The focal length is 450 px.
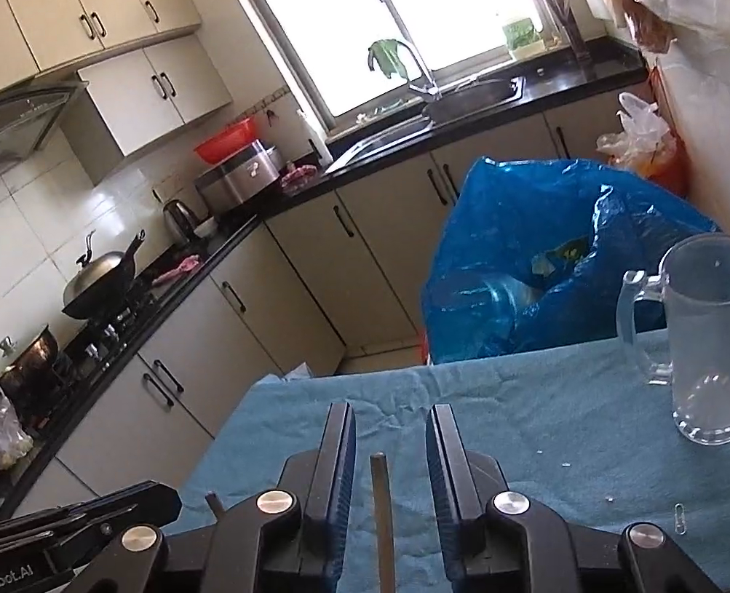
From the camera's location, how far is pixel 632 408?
0.34 metres

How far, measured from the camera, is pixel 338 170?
1533mm

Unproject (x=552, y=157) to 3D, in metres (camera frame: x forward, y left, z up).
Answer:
(1.179, -0.544, 0.408)

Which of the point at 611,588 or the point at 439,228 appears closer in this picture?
the point at 611,588

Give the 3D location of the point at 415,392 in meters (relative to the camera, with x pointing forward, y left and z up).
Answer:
(0.506, -0.057, -0.111)

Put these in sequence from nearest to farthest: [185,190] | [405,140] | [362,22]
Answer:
[405,140]
[362,22]
[185,190]

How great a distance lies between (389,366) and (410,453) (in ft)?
4.53

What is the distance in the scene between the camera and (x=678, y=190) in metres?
0.87

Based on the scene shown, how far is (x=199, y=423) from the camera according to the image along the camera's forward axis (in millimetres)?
1271

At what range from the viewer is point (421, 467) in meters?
0.41

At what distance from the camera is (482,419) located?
0.42 m

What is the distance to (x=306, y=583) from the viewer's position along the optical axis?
6.6 cm

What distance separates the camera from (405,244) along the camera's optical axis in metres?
1.55

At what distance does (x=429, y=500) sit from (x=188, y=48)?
7.154 ft

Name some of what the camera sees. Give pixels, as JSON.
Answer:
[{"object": "chopstick", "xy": [386, 562]}, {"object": "clear glass mug", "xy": [711, 336]}]

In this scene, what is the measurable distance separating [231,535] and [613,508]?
317mm

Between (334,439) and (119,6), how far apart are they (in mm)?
2065

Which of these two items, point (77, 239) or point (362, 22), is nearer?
point (77, 239)
